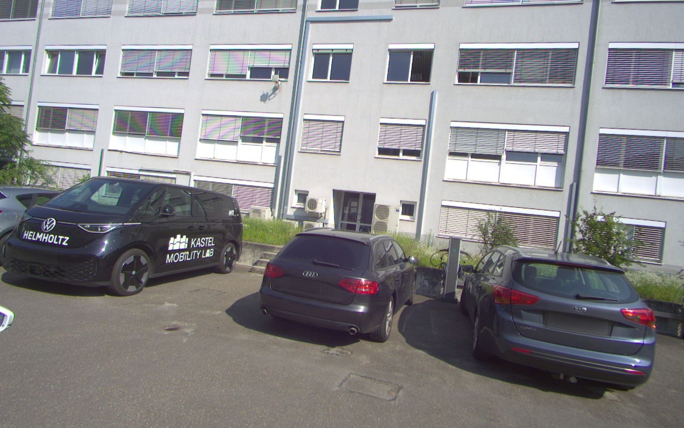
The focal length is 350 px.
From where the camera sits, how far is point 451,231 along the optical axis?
14.0m

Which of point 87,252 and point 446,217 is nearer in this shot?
point 87,252

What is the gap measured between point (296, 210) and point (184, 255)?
29.0 feet

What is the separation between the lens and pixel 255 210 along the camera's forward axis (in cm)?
1555

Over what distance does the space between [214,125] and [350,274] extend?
14847 mm

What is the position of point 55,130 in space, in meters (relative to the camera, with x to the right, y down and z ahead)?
(-15.75, -4.90, 19.20)

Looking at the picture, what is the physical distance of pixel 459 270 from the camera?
8202mm

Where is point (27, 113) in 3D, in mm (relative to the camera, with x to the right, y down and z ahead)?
(-17444, -5837, 19414)

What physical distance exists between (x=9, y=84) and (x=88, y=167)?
755cm

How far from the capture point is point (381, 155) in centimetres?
1804

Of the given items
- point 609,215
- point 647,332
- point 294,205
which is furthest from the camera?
point 294,205

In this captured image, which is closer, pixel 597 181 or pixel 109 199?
pixel 109 199

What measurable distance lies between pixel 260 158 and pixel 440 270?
416 inches

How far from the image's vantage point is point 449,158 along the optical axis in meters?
14.2

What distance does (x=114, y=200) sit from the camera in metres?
5.62

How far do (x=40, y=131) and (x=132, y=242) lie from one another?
20.1 m

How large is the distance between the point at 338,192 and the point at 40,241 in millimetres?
11857

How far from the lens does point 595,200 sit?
12.8m

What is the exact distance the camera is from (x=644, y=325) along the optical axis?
11.6 feet

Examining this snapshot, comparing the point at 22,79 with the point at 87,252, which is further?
the point at 22,79

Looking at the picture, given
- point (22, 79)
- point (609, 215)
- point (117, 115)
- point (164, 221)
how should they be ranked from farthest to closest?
1. point (22, 79)
2. point (117, 115)
3. point (609, 215)
4. point (164, 221)

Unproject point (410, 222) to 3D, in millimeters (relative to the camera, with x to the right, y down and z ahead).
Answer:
(2730, -36, 14311)

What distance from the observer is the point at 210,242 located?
7.65m
